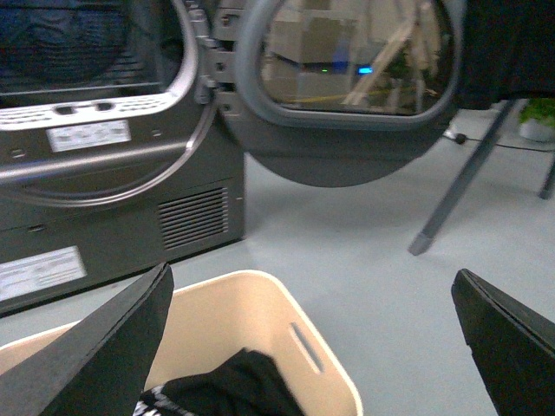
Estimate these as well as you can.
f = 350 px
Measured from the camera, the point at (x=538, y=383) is 7.1 cm away.
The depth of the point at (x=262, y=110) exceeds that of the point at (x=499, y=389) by 58.1 cm.
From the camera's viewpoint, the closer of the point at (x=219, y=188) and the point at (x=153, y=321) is the point at (x=153, y=321).
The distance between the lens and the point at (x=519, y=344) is 7.6 cm.
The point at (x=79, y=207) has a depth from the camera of 67.4 cm.
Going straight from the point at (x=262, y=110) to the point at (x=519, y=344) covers 63.4 cm.
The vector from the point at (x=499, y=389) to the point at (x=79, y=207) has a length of 74.0 cm.
